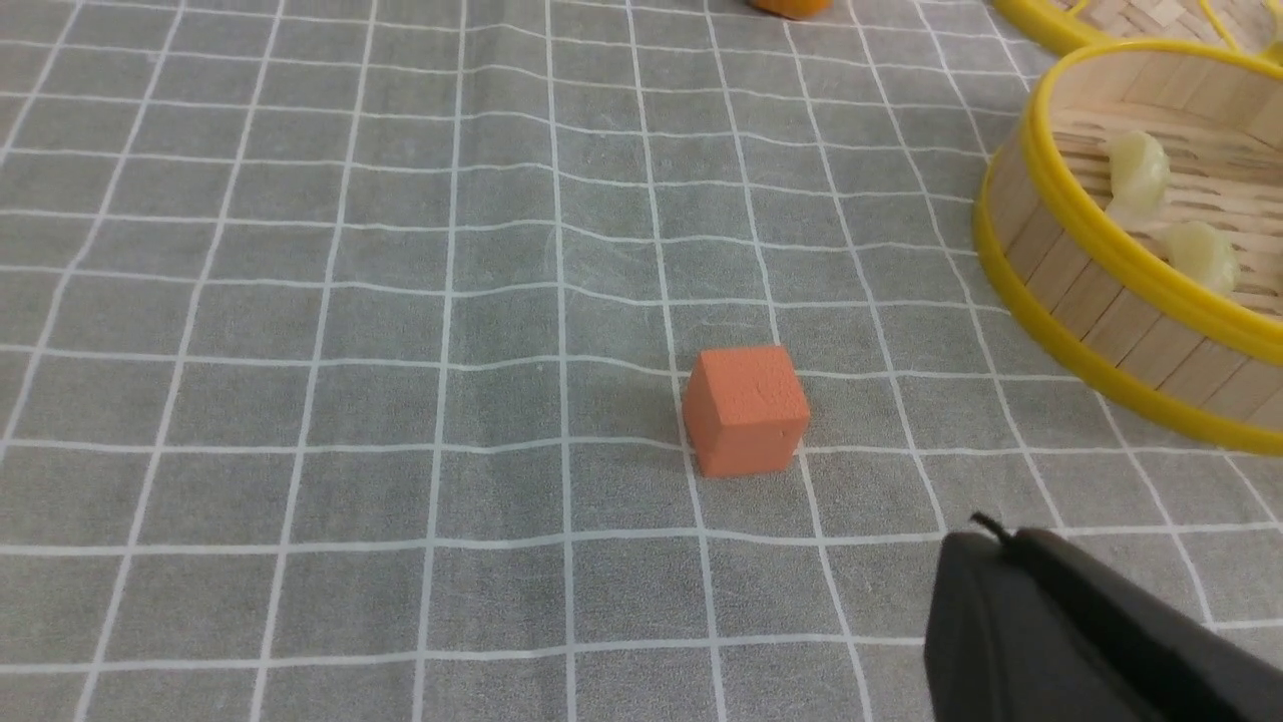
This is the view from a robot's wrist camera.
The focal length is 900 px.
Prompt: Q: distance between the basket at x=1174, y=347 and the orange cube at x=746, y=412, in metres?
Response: Approx. 0.188 m

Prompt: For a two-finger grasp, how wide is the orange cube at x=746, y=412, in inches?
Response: Approx. 1.9 in

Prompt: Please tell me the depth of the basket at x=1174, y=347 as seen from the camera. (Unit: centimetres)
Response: Approx. 37.2 cm

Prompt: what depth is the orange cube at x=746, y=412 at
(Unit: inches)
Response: Approx. 12.8 in

